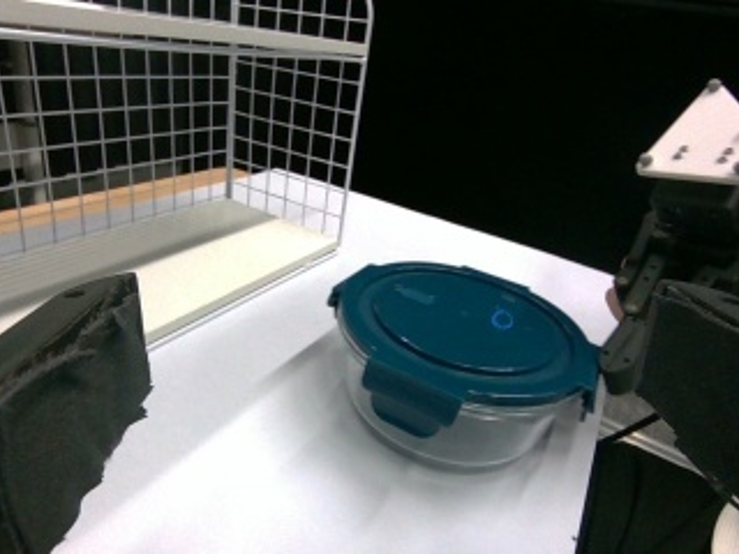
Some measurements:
The camera sees point (566, 201) at a depth of 101.2 cm.
For point (319, 287) versus point (564, 225), closer to the camera is point (319, 287).
The distance between the lens and point (162, 372) is 30.8 cm.
